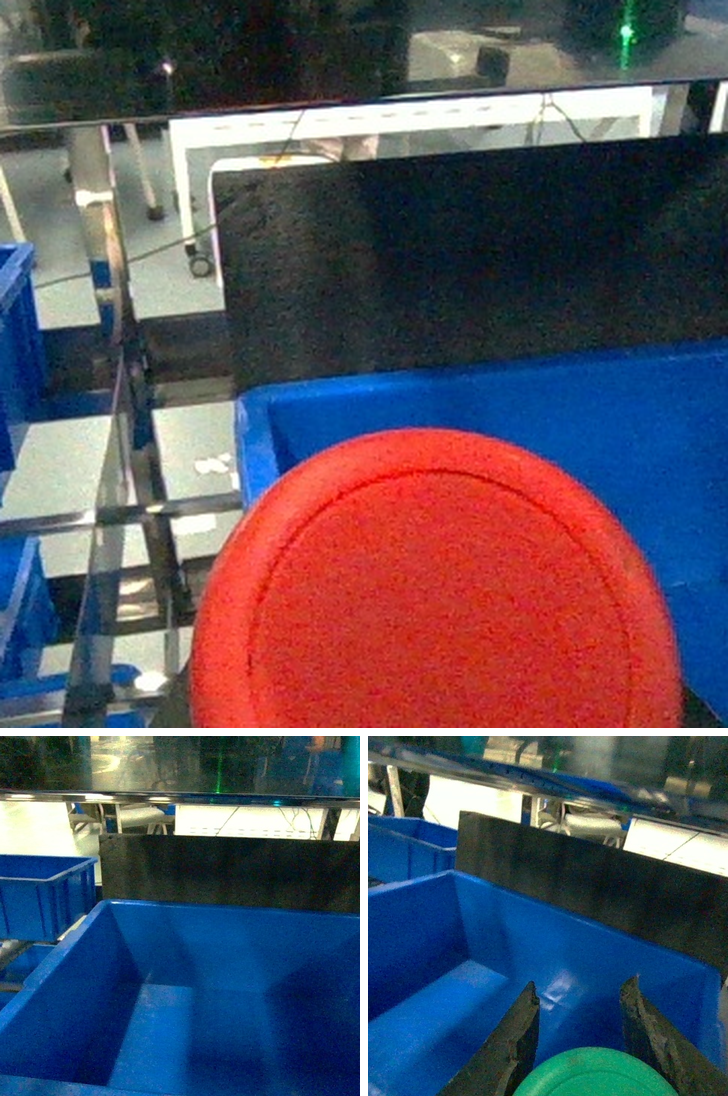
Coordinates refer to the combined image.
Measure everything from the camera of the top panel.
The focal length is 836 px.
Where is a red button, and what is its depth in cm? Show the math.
Position in the image: (437, 652)
Endpoints: (194, 644), (675, 644)
Apparent size = 675 − 194 = 481 px
True size ≈ 3.9 cm
Depth = focal length × true size ÷ apparent size = 836 × 3.9 ÷ 481 = 6.8 cm
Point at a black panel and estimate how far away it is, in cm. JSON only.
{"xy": [577, 258], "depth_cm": 43.4}
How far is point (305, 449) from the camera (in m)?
0.438
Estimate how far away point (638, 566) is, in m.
0.069
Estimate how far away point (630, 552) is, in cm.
7.0
